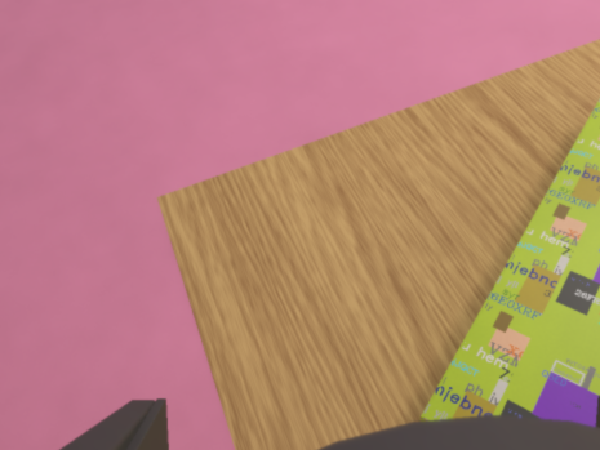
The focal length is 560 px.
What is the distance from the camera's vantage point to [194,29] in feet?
1.26

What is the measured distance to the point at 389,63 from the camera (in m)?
0.34

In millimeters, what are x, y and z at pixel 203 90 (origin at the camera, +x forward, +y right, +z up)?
(339, -58, 81)

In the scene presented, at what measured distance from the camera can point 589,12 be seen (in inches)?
13.53

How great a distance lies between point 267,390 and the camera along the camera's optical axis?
8.52 inches

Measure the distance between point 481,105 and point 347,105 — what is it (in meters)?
0.07

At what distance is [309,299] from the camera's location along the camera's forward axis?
240mm

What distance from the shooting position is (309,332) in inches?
9.05

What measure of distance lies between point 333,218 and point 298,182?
3.0 centimetres

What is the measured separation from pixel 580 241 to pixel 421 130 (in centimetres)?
10.9

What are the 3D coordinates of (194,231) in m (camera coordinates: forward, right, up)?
(0.271, -0.051, -0.003)

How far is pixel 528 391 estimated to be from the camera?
0.594 ft

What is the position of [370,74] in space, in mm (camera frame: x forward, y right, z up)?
(331, 42, 89)

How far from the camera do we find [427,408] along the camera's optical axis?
18.3 centimetres

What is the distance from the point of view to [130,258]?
0.27 meters
